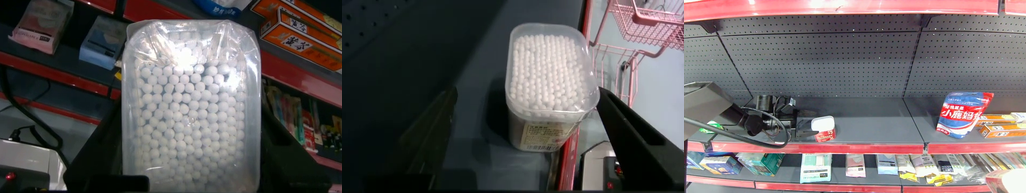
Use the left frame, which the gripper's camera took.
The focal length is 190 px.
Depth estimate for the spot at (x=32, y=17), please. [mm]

612

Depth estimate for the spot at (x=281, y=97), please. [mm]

874

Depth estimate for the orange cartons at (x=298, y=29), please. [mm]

311

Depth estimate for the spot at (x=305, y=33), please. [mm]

315

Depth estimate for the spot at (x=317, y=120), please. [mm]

937

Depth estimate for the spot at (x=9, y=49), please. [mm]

590

